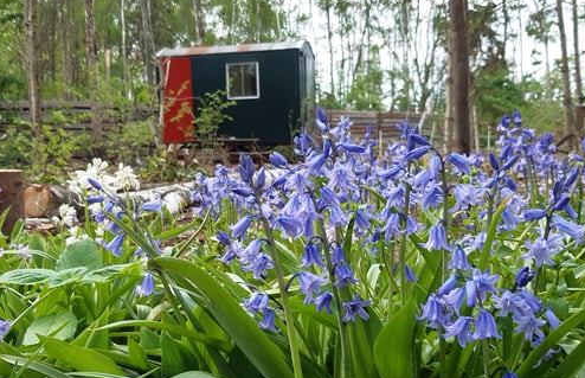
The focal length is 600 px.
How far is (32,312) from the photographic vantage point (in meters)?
1.86

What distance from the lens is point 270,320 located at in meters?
1.38

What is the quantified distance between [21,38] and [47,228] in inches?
1072

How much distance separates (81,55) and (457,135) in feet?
123

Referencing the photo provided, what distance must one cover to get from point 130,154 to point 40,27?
23.5 m

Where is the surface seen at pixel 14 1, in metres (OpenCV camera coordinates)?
(-6.50, -4.37, 13.98)

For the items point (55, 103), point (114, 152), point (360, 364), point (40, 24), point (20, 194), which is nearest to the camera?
point (360, 364)

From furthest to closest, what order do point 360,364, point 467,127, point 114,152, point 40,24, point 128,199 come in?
point 40,24
point 114,152
point 467,127
point 128,199
point 360,364

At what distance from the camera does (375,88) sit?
3344 centimetres

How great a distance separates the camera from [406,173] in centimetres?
163

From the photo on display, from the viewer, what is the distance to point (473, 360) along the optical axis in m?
1.45

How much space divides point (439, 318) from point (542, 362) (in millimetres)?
347

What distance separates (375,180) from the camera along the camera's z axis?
7.40ft

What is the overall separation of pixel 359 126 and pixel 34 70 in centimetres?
1446

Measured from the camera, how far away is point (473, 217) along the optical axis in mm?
3024

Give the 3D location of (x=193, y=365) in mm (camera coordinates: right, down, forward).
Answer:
(-259, 462, 1554)

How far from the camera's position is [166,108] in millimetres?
12658

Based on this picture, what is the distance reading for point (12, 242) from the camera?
2772 mm

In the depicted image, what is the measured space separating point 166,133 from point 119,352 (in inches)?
528

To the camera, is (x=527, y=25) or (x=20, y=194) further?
(x=527, y=25)

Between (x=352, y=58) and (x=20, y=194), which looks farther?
(x=352, y=58)

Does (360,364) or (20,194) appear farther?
(20,194)

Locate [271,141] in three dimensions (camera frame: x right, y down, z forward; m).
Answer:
(-0.54, -1.20, 15.40)
